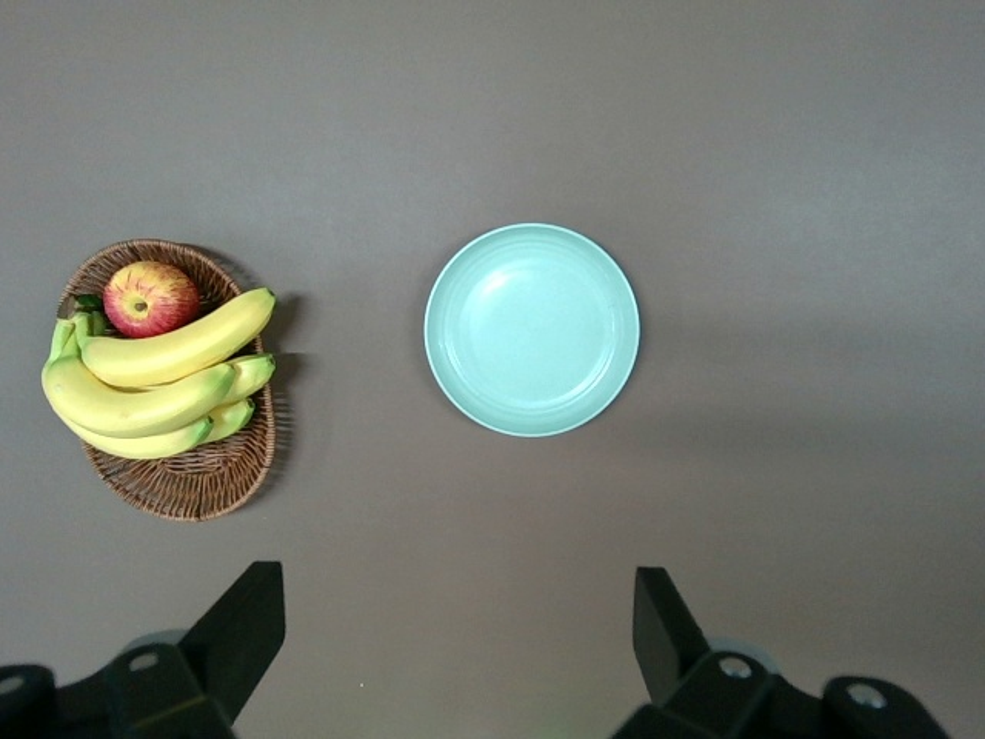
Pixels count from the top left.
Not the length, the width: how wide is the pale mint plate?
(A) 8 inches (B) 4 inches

A

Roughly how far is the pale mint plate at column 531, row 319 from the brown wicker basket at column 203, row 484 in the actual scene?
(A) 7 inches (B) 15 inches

B

